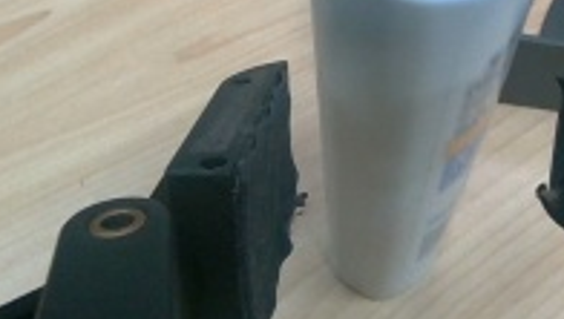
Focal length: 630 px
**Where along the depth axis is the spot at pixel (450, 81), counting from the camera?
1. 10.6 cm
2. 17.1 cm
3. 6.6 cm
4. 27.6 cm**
1.

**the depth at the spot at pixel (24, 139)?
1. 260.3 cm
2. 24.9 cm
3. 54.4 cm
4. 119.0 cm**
2.

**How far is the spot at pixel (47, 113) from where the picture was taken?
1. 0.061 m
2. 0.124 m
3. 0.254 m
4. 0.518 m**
3.

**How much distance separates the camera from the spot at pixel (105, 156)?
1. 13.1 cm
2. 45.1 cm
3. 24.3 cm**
3.

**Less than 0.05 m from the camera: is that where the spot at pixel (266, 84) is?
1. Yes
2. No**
2.

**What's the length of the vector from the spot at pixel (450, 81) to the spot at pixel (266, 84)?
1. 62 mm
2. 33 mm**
2.

